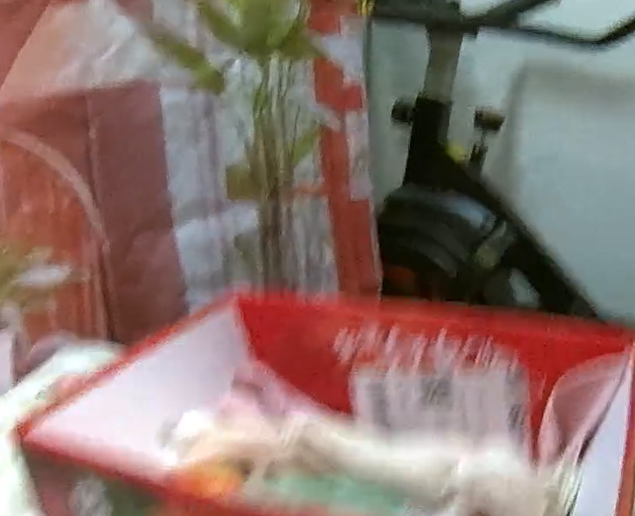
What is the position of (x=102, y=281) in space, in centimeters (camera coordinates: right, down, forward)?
(-27.7, 2.2, 80.1)

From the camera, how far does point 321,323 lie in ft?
1.534

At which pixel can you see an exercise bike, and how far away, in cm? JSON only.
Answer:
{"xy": [497, 212], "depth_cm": 110.3}

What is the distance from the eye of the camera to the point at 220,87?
0.892 m

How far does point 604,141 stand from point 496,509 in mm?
1089

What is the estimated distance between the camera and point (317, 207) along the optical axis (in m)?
1.051

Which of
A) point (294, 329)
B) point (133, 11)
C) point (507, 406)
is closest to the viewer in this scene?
point (507, 406)

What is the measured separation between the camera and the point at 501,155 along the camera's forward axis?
1.364 meters

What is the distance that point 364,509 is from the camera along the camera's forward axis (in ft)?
1.067

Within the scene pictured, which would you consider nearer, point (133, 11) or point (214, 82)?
point (133, 11)

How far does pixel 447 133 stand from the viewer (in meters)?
1.144

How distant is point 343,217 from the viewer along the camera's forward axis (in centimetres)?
109.3

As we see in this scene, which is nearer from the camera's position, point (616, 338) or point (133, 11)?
point (616, 338)

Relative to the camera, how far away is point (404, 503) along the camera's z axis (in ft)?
1.067

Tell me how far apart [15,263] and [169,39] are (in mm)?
353

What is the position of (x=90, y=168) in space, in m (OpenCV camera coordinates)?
(-0.282, -0.121, 0.768)

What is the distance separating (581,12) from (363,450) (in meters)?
1.145

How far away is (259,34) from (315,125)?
0.180 meters
